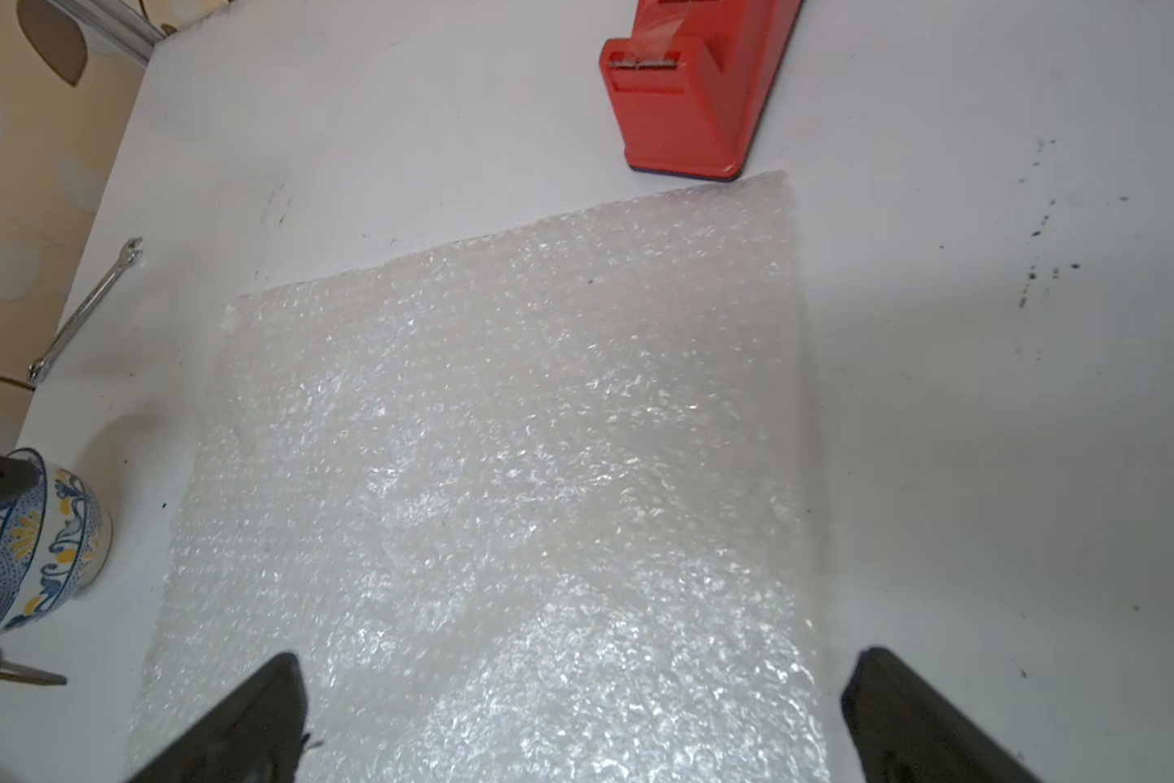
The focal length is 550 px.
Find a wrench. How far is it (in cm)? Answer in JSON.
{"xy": [87, 309], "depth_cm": 52.1}
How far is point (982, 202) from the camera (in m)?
0.214
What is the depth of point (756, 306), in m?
0.240
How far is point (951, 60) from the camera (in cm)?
23.5
